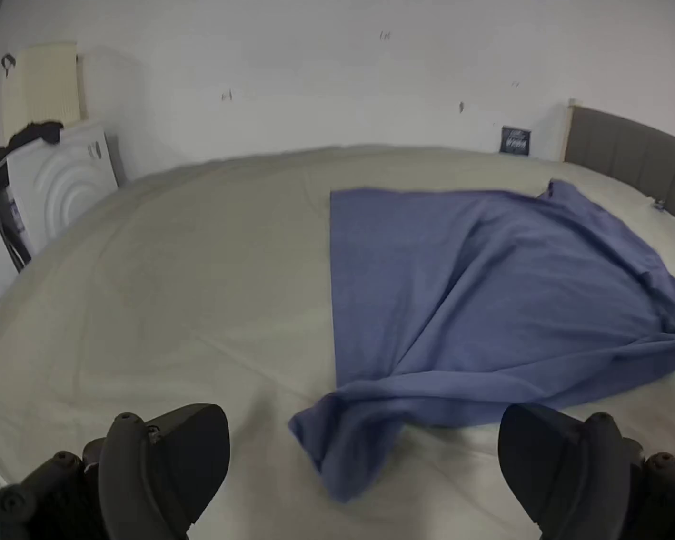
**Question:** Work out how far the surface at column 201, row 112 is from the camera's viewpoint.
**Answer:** The surface at column 201, row 112 sits about 945mm away.

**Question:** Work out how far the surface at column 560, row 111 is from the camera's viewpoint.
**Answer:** The surface at column 560, row 111 sits about 884mm away.

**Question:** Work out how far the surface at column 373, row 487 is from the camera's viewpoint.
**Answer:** The surface at column 373, row 487 sits about 125mm away.

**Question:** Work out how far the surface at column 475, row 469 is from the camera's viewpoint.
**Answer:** The surface at column 475, row 469 sits about 123mm away.

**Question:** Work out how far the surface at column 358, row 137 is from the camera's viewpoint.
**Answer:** The surface at column 358, row 137 sits about 1038mm away.

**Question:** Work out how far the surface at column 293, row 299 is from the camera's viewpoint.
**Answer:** The surface at column 293, row 299 sits about 268mm away.

